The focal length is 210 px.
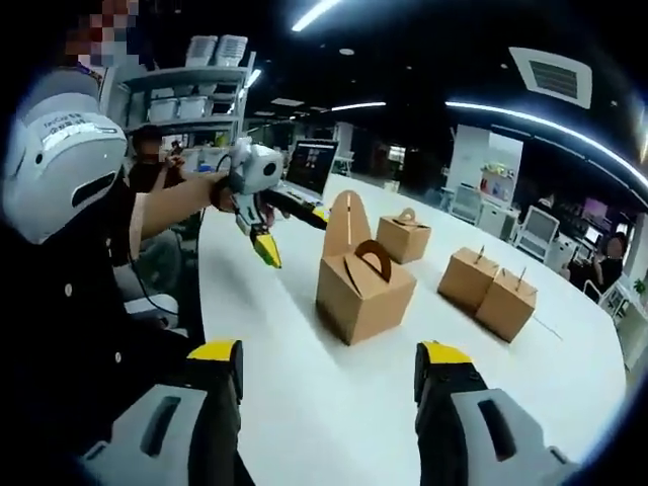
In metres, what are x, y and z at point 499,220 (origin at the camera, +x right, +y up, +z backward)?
(2.410, 0.337, -2.288)

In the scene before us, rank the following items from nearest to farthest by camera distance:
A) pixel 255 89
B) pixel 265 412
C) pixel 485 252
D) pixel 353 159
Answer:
pixel 265 412, pixel 485 252, pixel 255 89, pixel 353 159

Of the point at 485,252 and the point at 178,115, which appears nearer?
the point at 485,252

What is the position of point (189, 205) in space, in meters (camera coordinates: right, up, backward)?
(-0.245, 0.069, -0.318)

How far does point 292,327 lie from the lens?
0.889 feet

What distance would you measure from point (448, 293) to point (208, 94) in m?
3.89

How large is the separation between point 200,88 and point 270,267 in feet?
12.29

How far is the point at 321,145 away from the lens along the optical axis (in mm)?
830

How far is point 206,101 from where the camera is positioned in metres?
1.59

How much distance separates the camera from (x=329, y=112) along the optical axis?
17.045 feet

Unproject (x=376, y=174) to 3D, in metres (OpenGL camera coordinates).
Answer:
(1.287, 1.871, -5.457)

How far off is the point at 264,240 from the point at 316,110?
620.3 cm

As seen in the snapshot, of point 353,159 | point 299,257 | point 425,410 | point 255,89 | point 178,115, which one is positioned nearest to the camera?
point 425,410

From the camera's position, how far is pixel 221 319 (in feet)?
0.85

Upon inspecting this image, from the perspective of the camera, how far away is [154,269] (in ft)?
3.06

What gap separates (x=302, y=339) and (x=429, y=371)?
8.16 inches

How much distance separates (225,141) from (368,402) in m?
3.66

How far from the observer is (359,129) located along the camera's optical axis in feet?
17.67

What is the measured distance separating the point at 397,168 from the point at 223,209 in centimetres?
542.0

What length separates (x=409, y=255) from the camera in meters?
0.47

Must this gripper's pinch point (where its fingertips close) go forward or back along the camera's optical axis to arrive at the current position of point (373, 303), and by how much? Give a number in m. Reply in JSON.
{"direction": "forward", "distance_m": 0.102}

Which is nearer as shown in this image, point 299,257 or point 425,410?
point 425,410

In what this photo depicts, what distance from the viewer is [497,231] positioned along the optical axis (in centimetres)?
233.9

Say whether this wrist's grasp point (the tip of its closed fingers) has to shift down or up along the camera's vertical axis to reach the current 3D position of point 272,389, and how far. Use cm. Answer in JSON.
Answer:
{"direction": "down", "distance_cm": 9.8}

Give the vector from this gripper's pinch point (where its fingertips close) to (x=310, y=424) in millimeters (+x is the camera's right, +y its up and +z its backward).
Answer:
(-29, -119, -24)

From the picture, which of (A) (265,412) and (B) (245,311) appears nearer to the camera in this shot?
(A) (265,412)

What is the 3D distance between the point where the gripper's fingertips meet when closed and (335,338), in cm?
15.1
